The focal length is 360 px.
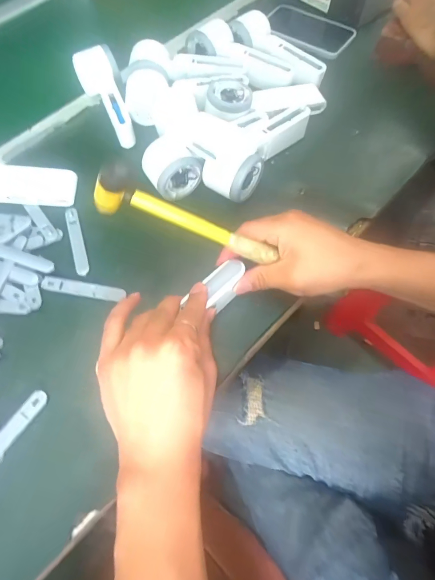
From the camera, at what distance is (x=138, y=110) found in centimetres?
45.6

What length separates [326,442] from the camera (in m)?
0.41

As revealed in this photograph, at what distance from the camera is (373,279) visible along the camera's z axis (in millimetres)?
325

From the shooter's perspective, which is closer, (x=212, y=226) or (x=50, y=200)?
(x=212, y=226)

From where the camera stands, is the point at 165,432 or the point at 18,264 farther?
the point at 18,264

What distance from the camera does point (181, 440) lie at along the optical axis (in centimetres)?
25.8

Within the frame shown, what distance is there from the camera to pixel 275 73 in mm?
476

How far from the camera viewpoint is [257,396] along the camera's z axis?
43.1cm

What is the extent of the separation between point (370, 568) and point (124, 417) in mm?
303

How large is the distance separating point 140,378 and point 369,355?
943mm

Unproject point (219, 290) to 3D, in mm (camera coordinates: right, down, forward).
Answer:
(1, 0, 340)

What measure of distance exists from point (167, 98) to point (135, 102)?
43mm

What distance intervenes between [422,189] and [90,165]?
1.776ft

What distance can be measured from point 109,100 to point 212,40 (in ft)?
0.58

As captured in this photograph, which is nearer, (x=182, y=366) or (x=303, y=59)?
(x=182, y=366)

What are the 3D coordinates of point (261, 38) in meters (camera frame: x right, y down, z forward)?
(0.062, -0.360, 0.483)

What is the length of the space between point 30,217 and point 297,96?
1.259 feet

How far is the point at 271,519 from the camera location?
443 millimetres

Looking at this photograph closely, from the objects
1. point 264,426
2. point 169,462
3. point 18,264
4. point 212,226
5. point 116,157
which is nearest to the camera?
point 169,462

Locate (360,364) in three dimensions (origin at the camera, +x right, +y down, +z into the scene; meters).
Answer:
(0.404, 0.206, 1.058)

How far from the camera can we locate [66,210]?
1.383 ft

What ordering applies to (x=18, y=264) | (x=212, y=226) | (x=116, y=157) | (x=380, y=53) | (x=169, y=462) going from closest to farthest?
(x=169, y=462)
(x=212, y=226)
(x=18, y=264)
(x=116, y=157)
(x=380, y=53)

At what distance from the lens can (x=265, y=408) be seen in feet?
1.39
